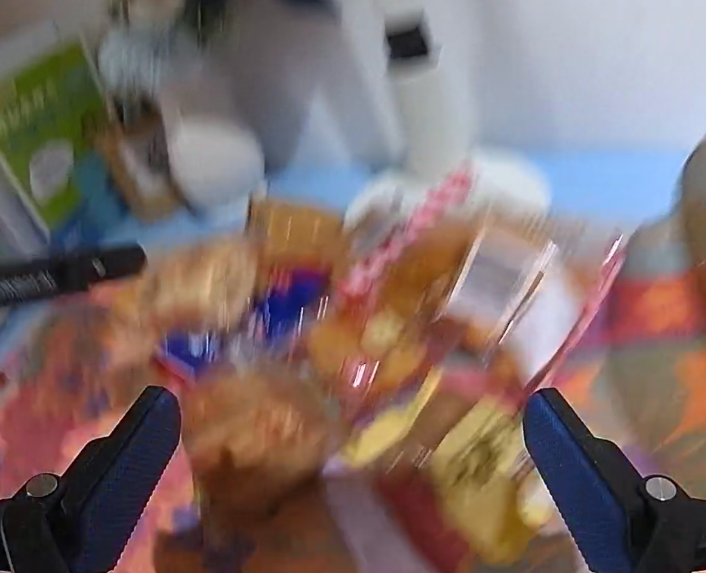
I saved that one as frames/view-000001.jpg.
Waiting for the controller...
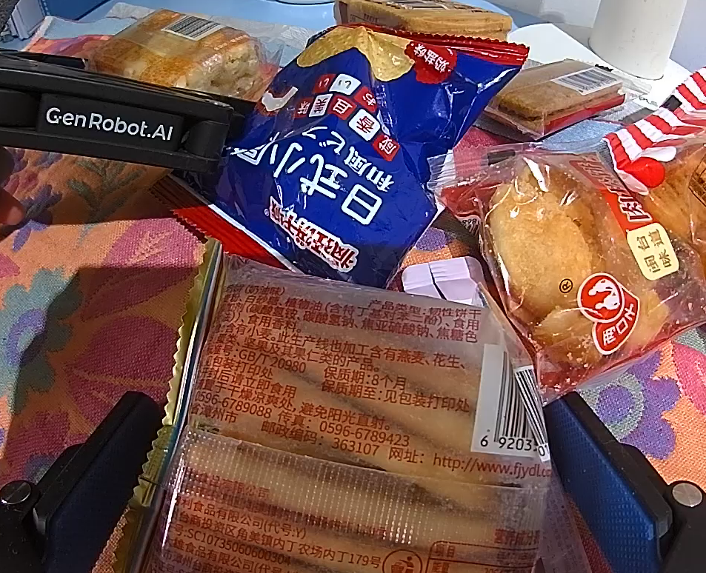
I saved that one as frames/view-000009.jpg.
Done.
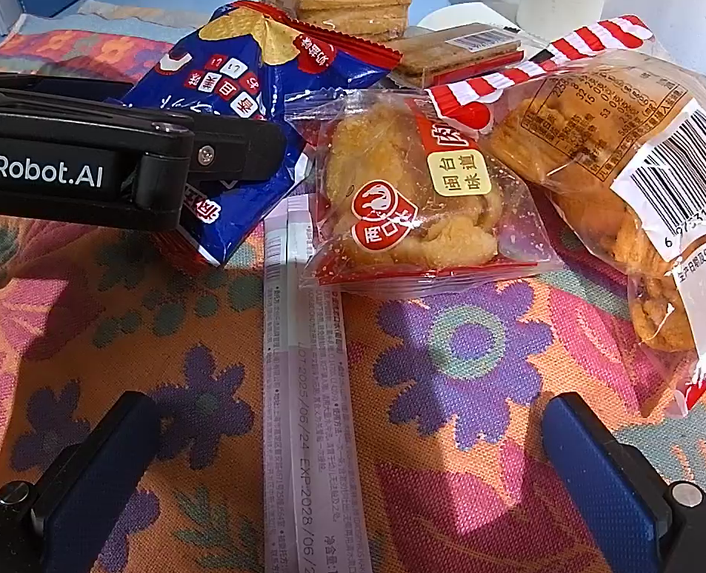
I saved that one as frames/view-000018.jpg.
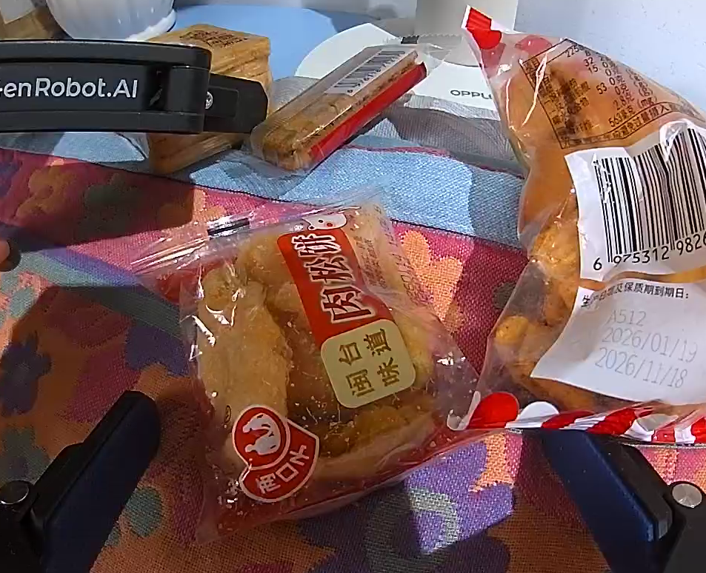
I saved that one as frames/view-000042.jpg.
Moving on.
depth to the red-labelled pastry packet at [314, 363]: 0.086 metres
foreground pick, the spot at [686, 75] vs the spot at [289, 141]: the spot at [289, 141]
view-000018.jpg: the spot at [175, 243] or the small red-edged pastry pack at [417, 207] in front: the small red-edged pastry pack at [417, 207]
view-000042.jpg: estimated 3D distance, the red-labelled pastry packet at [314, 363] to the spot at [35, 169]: 0.168 metres
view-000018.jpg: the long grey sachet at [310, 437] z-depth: 0.104 metres
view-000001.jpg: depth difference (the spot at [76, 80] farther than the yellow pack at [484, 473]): 0.296 metres
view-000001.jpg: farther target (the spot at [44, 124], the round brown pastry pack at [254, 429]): the spot at [44, 124]
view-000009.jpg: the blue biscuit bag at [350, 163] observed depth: 0.117 metres
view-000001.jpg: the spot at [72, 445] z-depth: 0.267 metres
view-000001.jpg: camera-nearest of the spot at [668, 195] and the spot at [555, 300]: the spot at [555, 300]
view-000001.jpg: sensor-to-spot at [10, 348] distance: 0.393 metres
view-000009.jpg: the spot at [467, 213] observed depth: 0.122 metres
